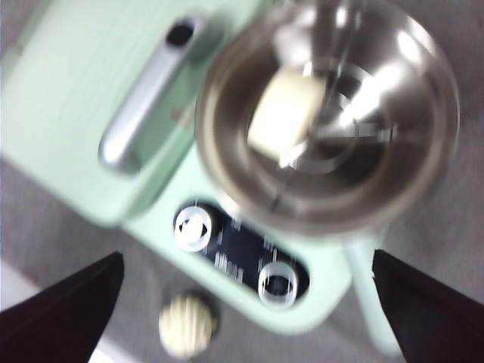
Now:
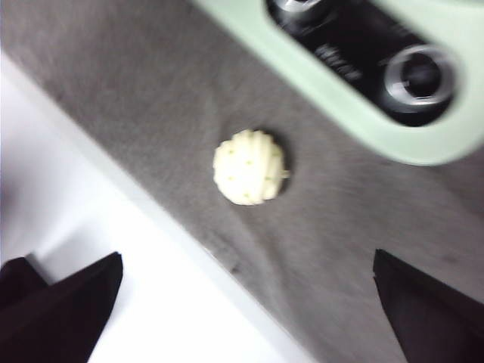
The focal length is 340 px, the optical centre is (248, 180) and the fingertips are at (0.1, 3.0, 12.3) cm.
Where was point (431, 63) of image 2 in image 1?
[282, 277]
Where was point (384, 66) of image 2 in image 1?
[258, 273]
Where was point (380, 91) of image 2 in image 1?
[258, 287]
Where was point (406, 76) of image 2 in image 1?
[268, 284]
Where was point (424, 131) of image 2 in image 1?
[283, 316]
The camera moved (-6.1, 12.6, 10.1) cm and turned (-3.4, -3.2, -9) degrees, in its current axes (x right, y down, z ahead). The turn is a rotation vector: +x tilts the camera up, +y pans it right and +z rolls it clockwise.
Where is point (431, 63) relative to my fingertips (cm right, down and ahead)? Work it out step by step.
Same point in image 1: (282, 277)
Lens distortion: small
With the camera's turn undone = (282, 277) rotated by (3.4, 3.2, 9) degrees = (287, 262)
Parallax in y = 262 - 63 = 199 px
Pixels from centre = 262 - 180 = 82 px
Depth = (focal length * move down - pixels from centre * move ahead) / parallax = (340 * 12.6 - 82 * 10.1) / 199 = (4284 - 828.2) / 199 = 3455.8 / 199 = 17.4 cm
Right of the camera = (x - centre x) * depth / focal length = (431 - 248) * 17.4 / 340 = 9.4 cm
Down from the camera = (y - centre y) * depth / focal length = (63 - 180) * 17.4 / 340 = -6.0 cm
From the fingertips = (right, down, depth) - fingertips = (9.4, -6.0, 17.4) - (0.1, 3.0, 12.3) = (9.3, -9.0, 5.1) cm
Would closing now pinch that exact spot? no
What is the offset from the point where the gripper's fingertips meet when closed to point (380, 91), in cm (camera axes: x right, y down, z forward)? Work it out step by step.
Same point in image 1: (258, 287)
Lens distortion: small
With the camera's turn undone = (258, 287) rotated by (3.4, 3.2, 9) degrees = (262, 267)
Parallax in y = 267 - 91 = 176 px
Pixels from centre = 267 - 180 = 87 px
Depth = (focal length * move down - pixels from centre * move ahead) / parallax = (340 * 12.6 - 87 * 10.1) / 176 = (4284 - 878.7) / 176 = 3405.3 / 176 = 19.3 cm
Right of the camera = (x - centre x) * depth / focal length = (380 - 248) * 19.3 / 340 = 7.5 cm
Down from the camera = (y - centre y) * depth / focal length = (91 - 180) * 19.3 / 340 = -5.1 cm
From the fingertips = (right, down, depth) - fingertips = (7.5, -5.1, 19.3) - (0.1, 3.0, 12.3) = (7.4, -8.1, 7.0) cm
Would closing now pinch that exact spot? no
